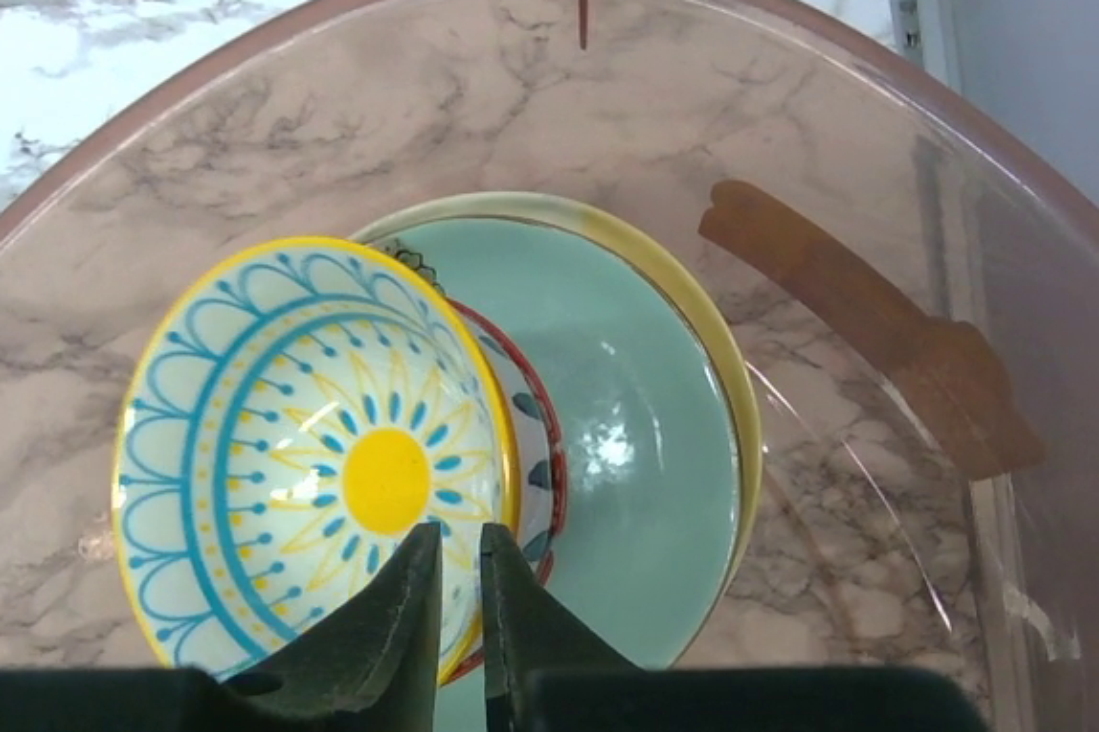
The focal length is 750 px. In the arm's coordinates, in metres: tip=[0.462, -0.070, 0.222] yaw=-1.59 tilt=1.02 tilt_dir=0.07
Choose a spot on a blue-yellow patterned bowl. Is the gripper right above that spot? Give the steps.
Blue-yellow patterned bowl: pixel (314, 405)
Going straight down, the gripper lands at: (540, 548)
Error right in the picture: about -0.050 m
Error up in the picture: about 0.039 m
Picture right, in the arm's axes = (cos(yaw), sin(yaw)) = (cos(-1.59), sin(-1.59)) = (-0.019, -1.000)
Picture up, in the arm's axes = (-sin(yaw), cos(yaw)) = (1.000, -0.019)
Move = error right * picture right + error up * picture up = -0.050 * (-0.019, -1.000) + 0.039 * (1.000, -0.019) = (0.040, 0.049) m
Goal = tip + move = (0.462, -0.070) + (0.040, 0.049) = (0.502, -0.021) m
Length of the move = sqrt(0.040^2 + 0.049^2) = 0.063 m
Lined up (within 0.02 m)? 0.063 >= 0.02, so no
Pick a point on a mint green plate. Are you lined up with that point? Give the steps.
Mint green plate: pixel (646, 543)
Going straight down, the gripper lands at: (540, 548)
Error right in the picture: about 0.044 m
Error up in the picture: about 0.001 m
Picture right, in the arm's axes = (cos(yaw), sin(yaw)) = (cos(-1.59), sin(-1.59)) = (-0.019, -1.000)
Picture up, in the arm's axes = (-sin(yaw), cos(yaw)) = (1.000, -0.019)
Move = error right * picture right + error up * picture up = 0.044 * (-0.019, -1.000) + 0.001 * (1.000, -0.019) = (0.000, -0.044) m
Goal = tip + move = (0.462, -0.070) + (0.000, -0.044) = (0.462, -0.114) m
Length of the move = sqrt(0.000^2 + (-0.044)^2) = 0.044 m
Lined up (within 0.02 m)? 0.044 >= 0.02, so no
